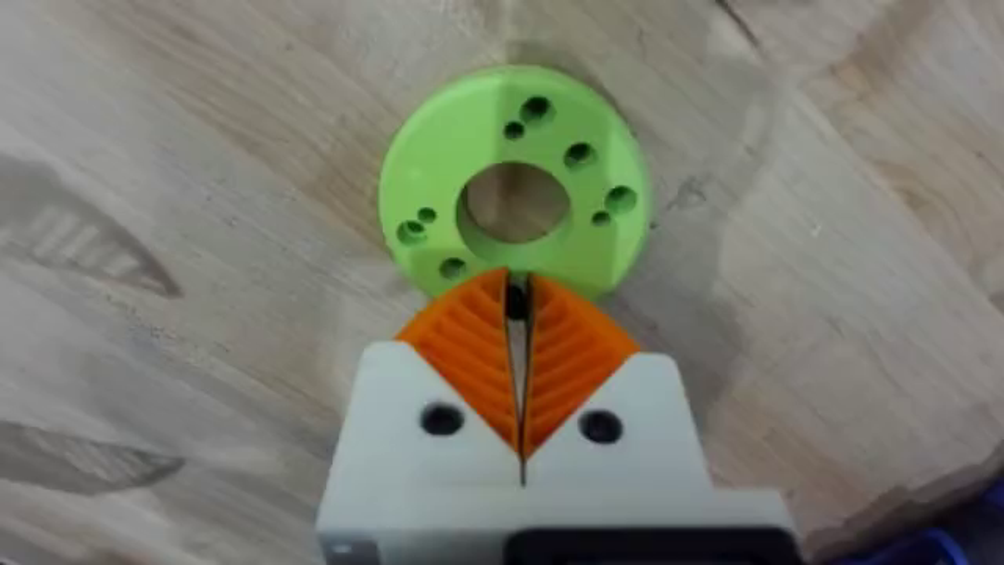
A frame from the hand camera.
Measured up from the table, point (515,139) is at 2.0 cm.
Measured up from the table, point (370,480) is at 12.7 cm.
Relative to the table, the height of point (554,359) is 8.5 cm.
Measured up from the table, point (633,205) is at 2.0 cm.
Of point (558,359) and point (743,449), point (558,359) is higher.
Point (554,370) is 9.0 cm above the table.
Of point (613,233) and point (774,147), point (613,233) is higher.
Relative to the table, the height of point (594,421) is 10.7 cm.
